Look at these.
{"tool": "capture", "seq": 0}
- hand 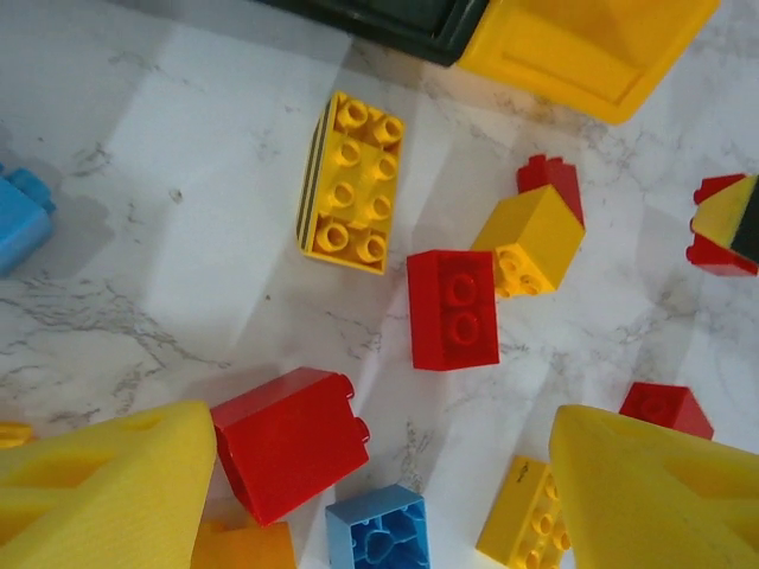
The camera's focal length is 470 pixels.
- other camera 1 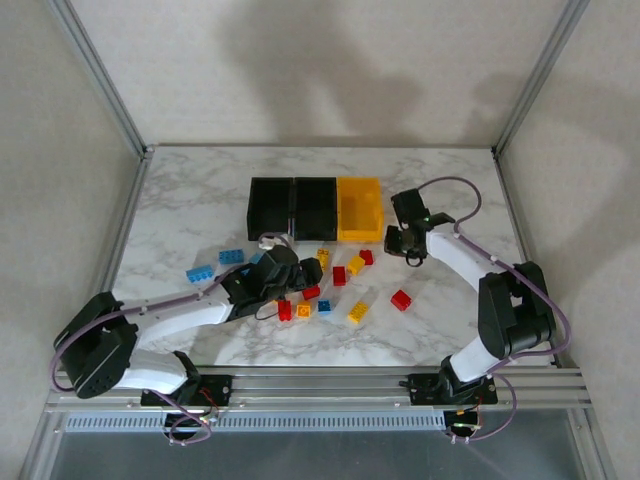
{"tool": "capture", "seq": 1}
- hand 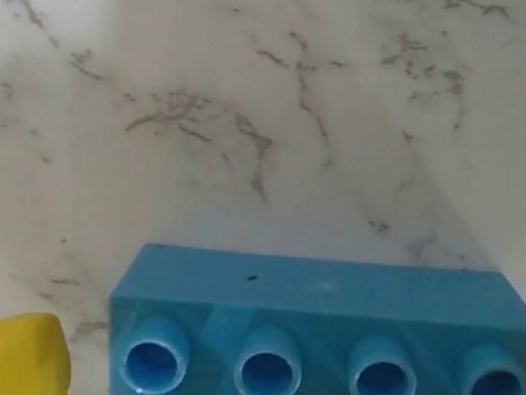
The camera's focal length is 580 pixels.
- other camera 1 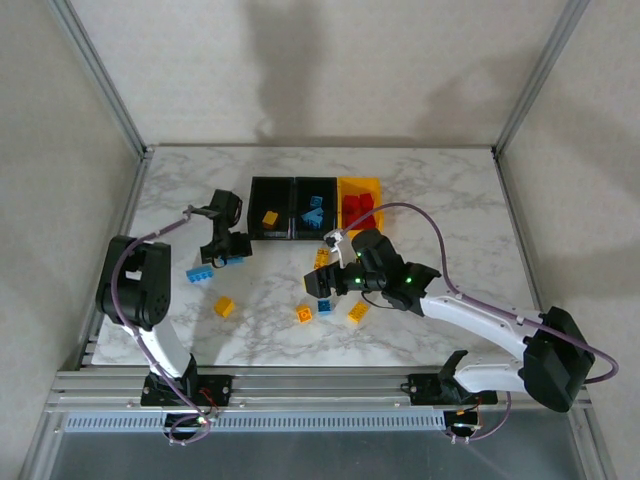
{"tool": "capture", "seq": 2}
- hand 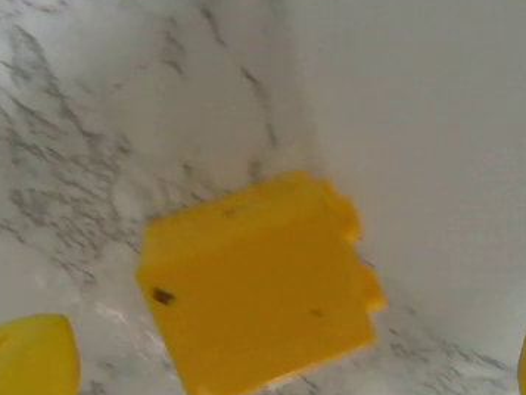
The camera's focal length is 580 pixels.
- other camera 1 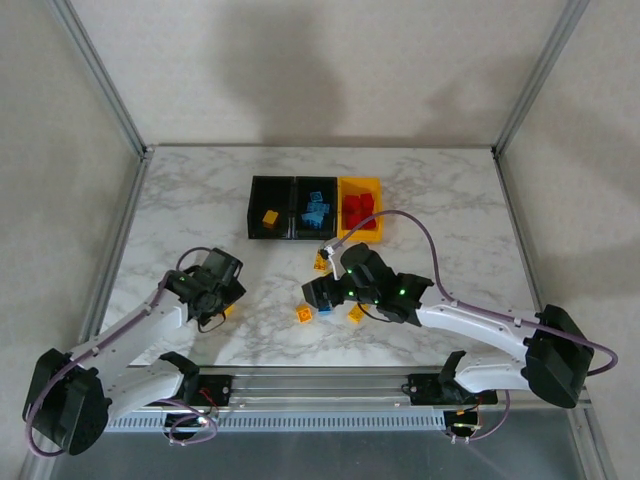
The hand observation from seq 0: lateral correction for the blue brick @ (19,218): left
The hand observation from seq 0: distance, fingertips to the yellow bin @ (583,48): 0.202 metres
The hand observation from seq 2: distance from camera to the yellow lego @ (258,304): 0.109 metres
